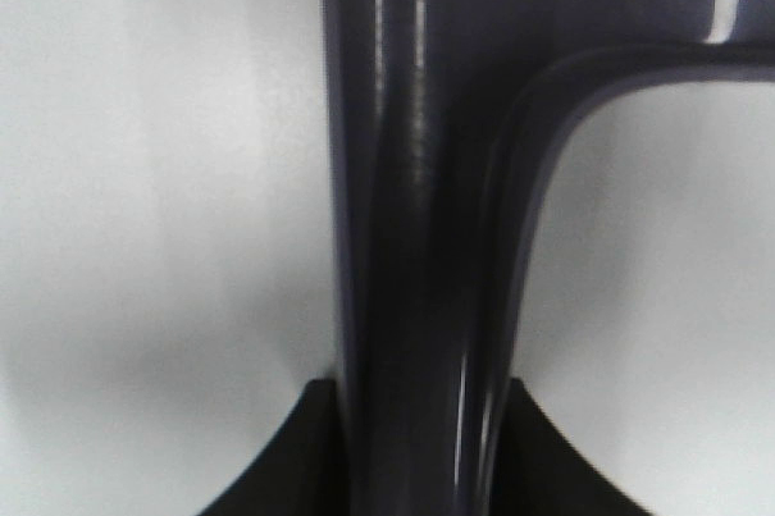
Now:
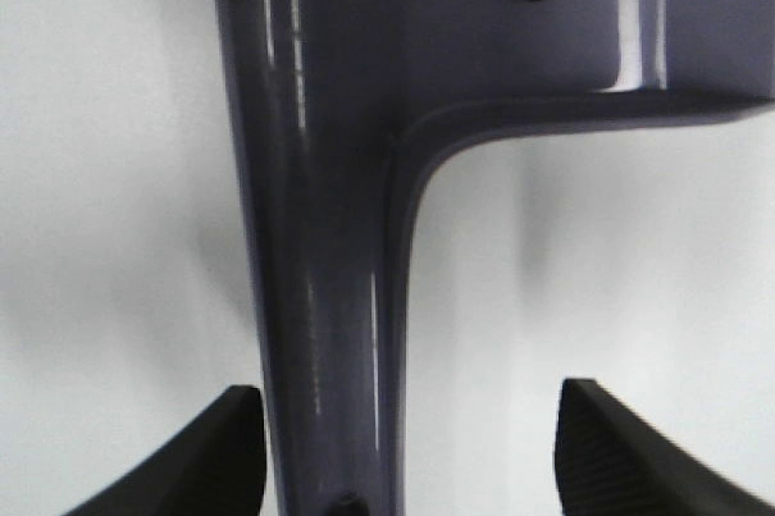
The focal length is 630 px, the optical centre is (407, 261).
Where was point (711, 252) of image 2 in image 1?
out of view
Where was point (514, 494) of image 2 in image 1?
out of view
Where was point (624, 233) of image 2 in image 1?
out of view
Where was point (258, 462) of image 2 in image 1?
on the gripper
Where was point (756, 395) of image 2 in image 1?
out of view
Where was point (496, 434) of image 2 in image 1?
out of view
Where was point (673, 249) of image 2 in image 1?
out of view
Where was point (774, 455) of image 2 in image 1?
out of view
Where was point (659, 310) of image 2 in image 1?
out of view
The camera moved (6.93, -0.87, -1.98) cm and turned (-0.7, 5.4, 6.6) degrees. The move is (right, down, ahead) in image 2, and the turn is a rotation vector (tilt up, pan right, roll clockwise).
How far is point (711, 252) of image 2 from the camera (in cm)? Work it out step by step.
In image 1: out of view, so can't triangulate
Estimated depth ≈ 15.0 cm
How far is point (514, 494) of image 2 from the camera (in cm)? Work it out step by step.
In image 1: out of view, so can't triangulate
Estimated depth ≈ 16.9 cm
